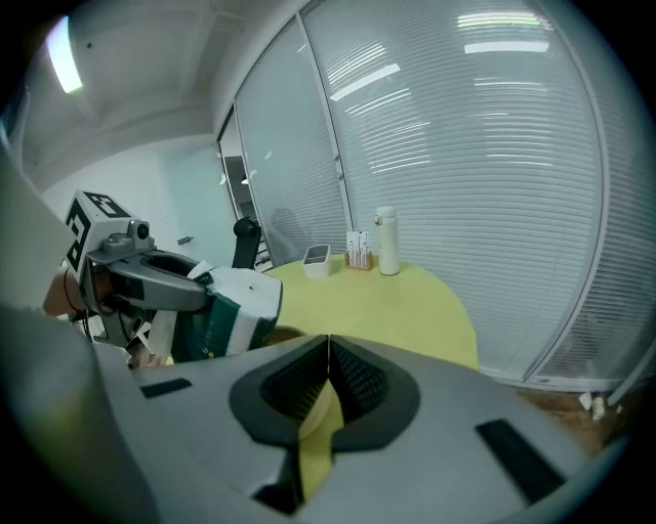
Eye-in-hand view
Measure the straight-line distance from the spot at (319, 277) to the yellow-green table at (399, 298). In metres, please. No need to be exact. It's about 0.28 meters.
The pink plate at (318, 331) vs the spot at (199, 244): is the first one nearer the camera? This image doesn't seem to have a pink plate in it.
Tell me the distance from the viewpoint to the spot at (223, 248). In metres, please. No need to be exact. About 1.53 meters from the camera.
